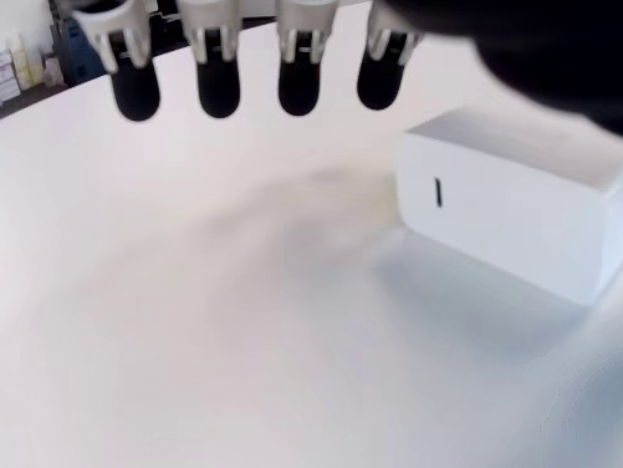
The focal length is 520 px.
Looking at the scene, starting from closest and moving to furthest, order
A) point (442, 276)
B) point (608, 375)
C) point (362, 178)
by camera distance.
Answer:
point (608, 375)
point (442, 276)
point (362, 178)

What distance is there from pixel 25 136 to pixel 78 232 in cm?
22.9

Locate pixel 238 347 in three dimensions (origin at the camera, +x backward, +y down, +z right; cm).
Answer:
(-11.2, 2.5, -1.6)

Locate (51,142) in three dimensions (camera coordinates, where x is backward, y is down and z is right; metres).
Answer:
(-0.308, -0.062, -0.171)

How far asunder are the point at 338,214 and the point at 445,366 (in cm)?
7.0

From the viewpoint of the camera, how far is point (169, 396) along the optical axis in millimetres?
101

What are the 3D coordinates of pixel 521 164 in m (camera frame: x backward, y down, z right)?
(-0.100, -0.014, 0.044)

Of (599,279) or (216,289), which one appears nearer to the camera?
(599,279)

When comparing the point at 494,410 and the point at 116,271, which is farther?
the point at 116,271

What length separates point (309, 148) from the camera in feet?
0.682

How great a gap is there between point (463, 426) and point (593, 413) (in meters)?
0.025

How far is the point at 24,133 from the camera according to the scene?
356mm

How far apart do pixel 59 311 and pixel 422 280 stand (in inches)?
3.96

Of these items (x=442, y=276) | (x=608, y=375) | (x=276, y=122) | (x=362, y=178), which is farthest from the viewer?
(x=276, y=122)

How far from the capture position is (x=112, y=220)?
0.183 metres

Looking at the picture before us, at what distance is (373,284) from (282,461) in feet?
0.172

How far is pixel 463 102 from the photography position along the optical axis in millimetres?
230

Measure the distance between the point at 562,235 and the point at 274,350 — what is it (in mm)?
66

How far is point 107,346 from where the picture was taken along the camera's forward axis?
0.119m

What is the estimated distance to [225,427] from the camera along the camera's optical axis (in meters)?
0.092

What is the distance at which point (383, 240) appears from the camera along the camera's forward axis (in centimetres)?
14.0

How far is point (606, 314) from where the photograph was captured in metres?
0.098

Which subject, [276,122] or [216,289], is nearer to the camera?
[216,289]
